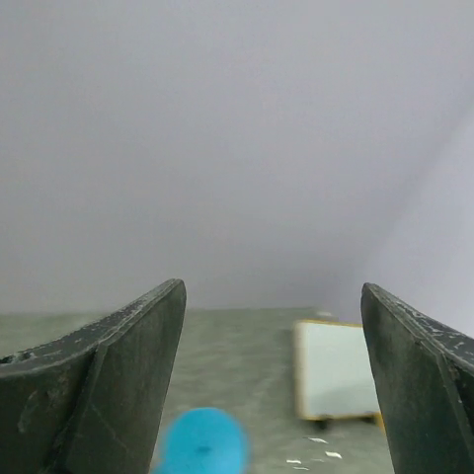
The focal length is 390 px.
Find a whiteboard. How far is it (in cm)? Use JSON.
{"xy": [334, 377], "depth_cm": 87.8}
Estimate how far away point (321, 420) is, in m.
0.837
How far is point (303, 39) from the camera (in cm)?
62.9
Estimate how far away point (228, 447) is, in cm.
34.4
